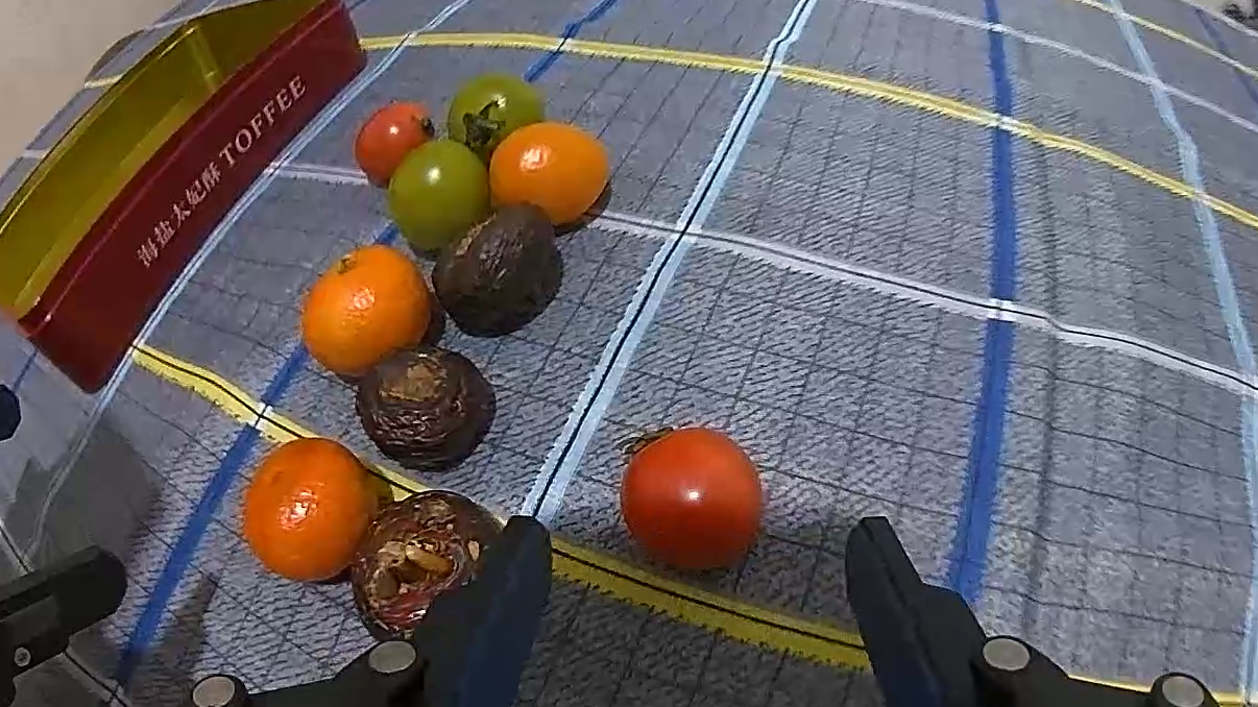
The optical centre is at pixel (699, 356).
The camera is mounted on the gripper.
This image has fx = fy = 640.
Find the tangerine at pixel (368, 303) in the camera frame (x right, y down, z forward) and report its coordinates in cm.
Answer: [-8.9, -1.7, 15.7]
